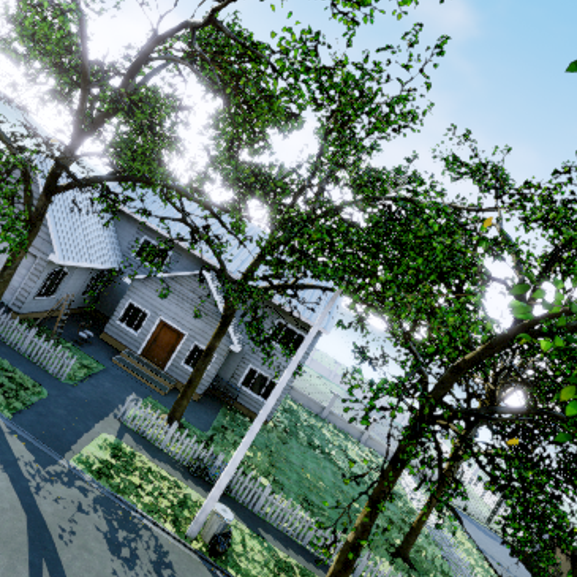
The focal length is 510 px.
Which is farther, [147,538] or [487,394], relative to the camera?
[487,394]

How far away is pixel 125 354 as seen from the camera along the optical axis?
24.5 metres

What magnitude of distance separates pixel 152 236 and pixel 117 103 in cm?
1387

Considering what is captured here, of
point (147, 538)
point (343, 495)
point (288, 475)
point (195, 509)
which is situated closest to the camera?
point (147, 538)

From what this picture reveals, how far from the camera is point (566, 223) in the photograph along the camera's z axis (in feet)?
45.5

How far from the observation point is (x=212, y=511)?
49.6 feet

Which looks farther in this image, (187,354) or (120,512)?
(187,354)

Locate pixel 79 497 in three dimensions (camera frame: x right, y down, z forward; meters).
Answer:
(-5.61, 5.49, 13.38)

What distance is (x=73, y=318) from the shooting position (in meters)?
25.9

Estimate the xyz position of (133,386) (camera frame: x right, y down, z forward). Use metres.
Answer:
(-6.98, 4.28, 22.22)

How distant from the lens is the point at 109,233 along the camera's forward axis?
2730 centimetres

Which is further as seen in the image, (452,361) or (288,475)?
(288,475)

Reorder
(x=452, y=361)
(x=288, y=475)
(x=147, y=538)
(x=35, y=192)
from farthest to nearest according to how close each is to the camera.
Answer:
(x=288, y=475)
(x=35, y=192)
(x=452, y=361)
(x=147, y=538)

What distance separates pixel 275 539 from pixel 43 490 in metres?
8.34

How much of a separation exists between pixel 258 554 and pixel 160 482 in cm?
371

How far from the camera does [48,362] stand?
62.6ft

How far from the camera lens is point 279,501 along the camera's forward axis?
20.6m

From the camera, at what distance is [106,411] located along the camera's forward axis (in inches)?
733

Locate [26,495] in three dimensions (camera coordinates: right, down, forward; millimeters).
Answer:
(-6431, 4997, 12096)

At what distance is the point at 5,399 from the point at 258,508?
372 inches

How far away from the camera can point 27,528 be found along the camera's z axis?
1118 centimetres

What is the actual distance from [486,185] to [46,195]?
15496mm

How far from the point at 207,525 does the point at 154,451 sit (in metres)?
4.08
